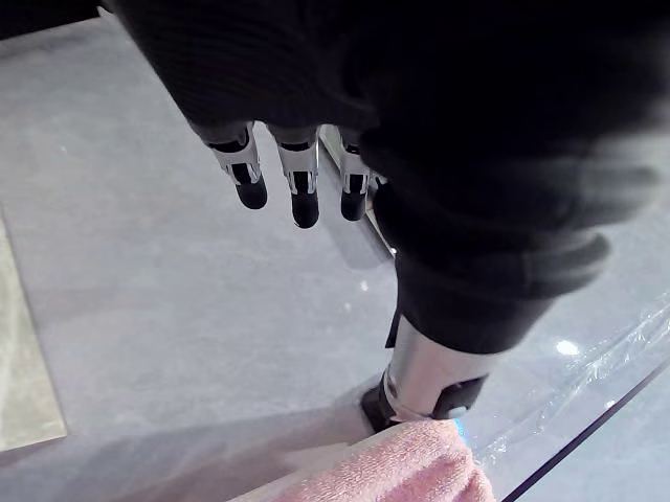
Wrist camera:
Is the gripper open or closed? It looks open.
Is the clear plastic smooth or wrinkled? The clear plastic on the right is wrinkled.
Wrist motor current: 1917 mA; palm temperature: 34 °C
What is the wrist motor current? The wrist motor current is 1917 mA.
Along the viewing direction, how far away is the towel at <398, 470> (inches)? 8.3 inches
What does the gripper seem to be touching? The gripper's thumb seems to be touching a pink towel.
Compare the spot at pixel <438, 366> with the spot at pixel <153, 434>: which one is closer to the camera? the spot at pixel <438, 366>
